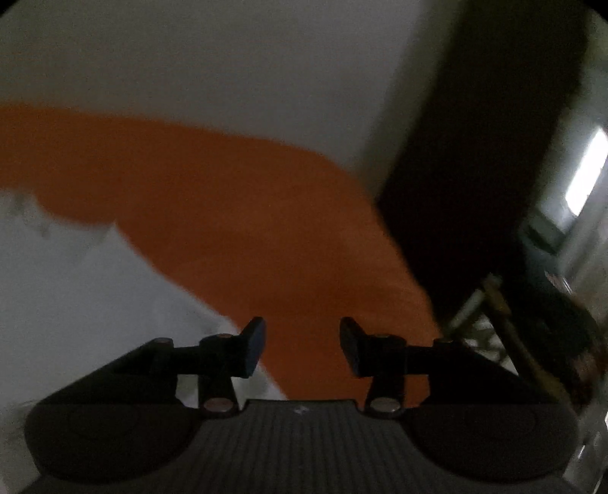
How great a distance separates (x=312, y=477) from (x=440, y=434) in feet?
0.09

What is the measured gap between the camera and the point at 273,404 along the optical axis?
5.6 centimetres

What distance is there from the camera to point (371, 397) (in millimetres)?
61

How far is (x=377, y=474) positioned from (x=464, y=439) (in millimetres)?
20

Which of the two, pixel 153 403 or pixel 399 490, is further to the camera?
pixel 153 403

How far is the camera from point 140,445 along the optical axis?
1.49 inches

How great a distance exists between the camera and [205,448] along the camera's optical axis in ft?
0.14

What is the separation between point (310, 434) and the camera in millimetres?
47

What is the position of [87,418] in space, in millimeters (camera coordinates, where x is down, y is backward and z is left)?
(35, -40, 47)

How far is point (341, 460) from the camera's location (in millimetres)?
40

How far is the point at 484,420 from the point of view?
0.142ft

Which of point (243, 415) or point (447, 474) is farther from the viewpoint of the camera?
point (243, 415)

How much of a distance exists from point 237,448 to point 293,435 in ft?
0.04

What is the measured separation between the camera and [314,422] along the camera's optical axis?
0.165 feet

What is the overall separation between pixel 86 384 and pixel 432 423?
3.31 inches

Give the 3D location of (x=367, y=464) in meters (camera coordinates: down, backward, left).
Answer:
(0.036, -0.038, -0.011)
